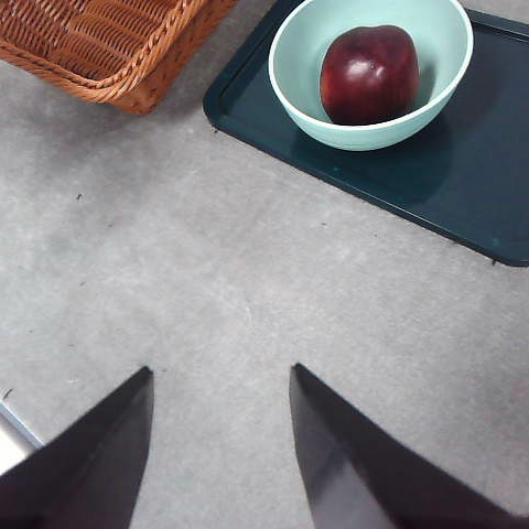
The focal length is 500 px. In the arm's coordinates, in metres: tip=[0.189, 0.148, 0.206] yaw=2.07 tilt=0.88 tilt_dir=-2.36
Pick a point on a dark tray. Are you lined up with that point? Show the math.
Dark tray: at (478, 176)
Spot straight below the gripper: (322, 455)
Gap right in the picture: about 0.111 m
Gap up in the picture: about 0.162 m
Picture right, in the arm's axes = (cos(yaw), sin(yaw)) = (cos(2.07), sin(2.07)) = (-0.479, 0.878)
Picture up, in the arm's axes = (-sin(yaw), cos(yaw)) = (-0.878, -0.479)
Move = gap right * picture right + gap up * picture up = 0.111 * (-0.479, 0.878) + 0.162 * (-0.878, -0.479) = (-0.195, 0.020) m
New position = tip + move = (0.189, 0.148) + (-0.195, 0.020) = (-0.006, 0.168) m
Length of the move = sqrt((-0.195)^2 + 0.020^2) = 0.196 m
Lined up (within 0.02 m)? 0.196 >= 0.02, so no
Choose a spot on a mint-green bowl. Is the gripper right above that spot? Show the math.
Mint-green bowl: at (439, 28)
Spot straight below the gripper: (322, 455)
Gap right in the picture: about 0.099 m
Gap up in the picture: about 0.242 m
Picture right, in the arm's axes = (cos(yaw), sin(yaw)) = (cos(2.07), sin(2.07)) = (-0.479, 0.878)
Picture up, in the arm's axes = (-sin(yaw), cos(yaw)) = (-0.878, -0.479)
Move = gap right * picture right + gap up * picture up = 0.099 * (-0.479, 0.878) + 0.242 * (-0.878, -0.479) = (-0.260, -0.029) m
New position = tip + move = (0.189, 0.148) + (-0.260, -0.029) = (-0.071, 0.119) m
Length of the move = sqrt((-0.260)^2 + (-0.029)^2) = 0.262 m
Lined up (within 0.02 m)? 0.262 >= 0.02, so no
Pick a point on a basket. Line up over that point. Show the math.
Basket: at (116, 52)
Spot straight below the gripper: (322, 455)
Gap right in the picture: about -0.149 m
Gap up in the picture: about 0.333 m
Picture right, in the arm's axes = (cos(yaw), sin(yaw)) = (cos(2.07), sin(2.07)) = (-0.479, 0.878)
Picture up, in the arm's axes = (-sin(yaw), cos(yaw)) = (-0.878, -0.479)
Move = gap right * picture right + gap up * picture up = -0.149 * (-0.479, 0.878) + 0.333 * (-0.878, -0.479) = (-0.221, -0.290) m
New position = tip + move = (0.189, 0.148) + (-0.221, -0.290) = (-0.032, -0.142) m
Length of the move = sqrt((-0.221)^2 + (-0.290)^2) = 0.365 m
Lined up to begin with (within 0.02 m)? 0.365 >= 0.02, so no
